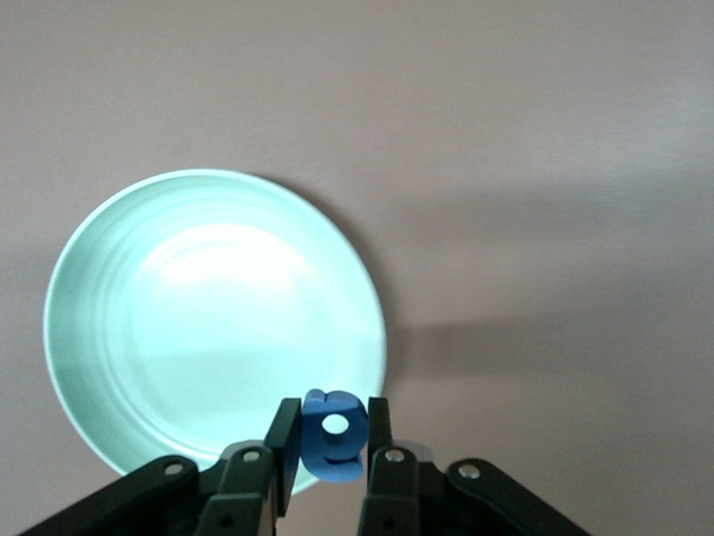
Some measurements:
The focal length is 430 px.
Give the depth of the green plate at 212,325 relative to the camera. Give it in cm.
26.5 centimetres
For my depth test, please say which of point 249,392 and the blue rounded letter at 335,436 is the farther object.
point 249,392
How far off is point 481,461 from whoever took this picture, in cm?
11.2 centimetres
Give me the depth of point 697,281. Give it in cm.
24.7 centimetres
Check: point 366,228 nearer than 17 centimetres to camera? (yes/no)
no
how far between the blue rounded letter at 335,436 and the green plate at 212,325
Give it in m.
0.143 metres
